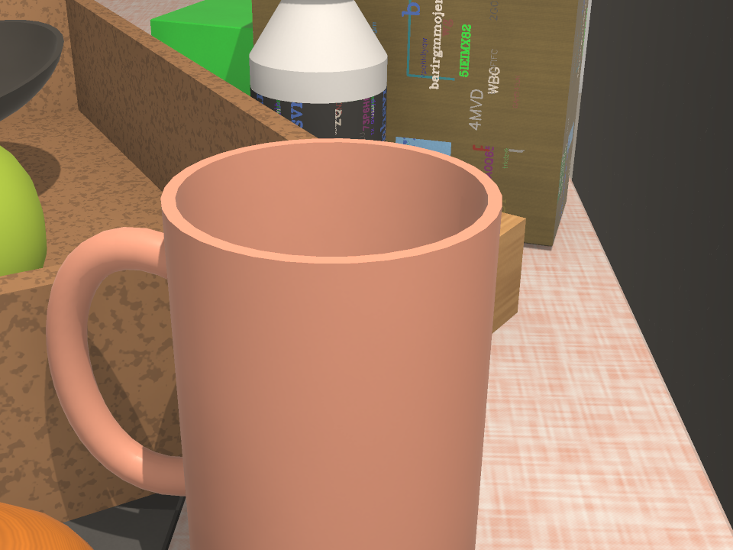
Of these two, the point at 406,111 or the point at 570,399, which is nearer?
the point at 570,399

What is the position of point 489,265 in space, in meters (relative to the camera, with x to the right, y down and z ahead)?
(0.025, -0.002, 0.202)

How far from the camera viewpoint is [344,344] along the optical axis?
0.613 ft

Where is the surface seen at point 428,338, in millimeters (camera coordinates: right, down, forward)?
(12, 13, 193)

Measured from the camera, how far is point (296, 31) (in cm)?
38.3

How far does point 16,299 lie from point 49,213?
0.24m

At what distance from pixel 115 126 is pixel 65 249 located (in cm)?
13.9

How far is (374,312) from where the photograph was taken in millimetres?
185

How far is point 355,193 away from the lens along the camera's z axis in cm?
24.7

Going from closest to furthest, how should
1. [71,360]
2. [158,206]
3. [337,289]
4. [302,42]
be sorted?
[337,289], [71,360], [302,42], [158,206]

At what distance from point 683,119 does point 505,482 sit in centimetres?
76.2

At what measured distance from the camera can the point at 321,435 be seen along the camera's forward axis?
19.6cm

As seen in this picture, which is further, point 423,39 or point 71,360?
point 423,39

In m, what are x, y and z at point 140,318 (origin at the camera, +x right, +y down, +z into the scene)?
(-0.060, 0.012, 0.261)

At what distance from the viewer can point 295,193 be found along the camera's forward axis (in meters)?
0.25

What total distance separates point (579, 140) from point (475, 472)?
4.349ft

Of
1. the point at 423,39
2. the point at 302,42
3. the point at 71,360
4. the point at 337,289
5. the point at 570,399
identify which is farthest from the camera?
the point at 423,39

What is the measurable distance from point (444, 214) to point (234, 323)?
6.8cm

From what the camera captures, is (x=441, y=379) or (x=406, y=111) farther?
(x=406, y=111)

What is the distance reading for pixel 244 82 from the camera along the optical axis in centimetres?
58.4

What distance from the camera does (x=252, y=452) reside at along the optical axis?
0.662 feet

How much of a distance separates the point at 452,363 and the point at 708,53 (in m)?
0.79

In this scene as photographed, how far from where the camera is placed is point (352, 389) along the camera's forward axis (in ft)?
0.63
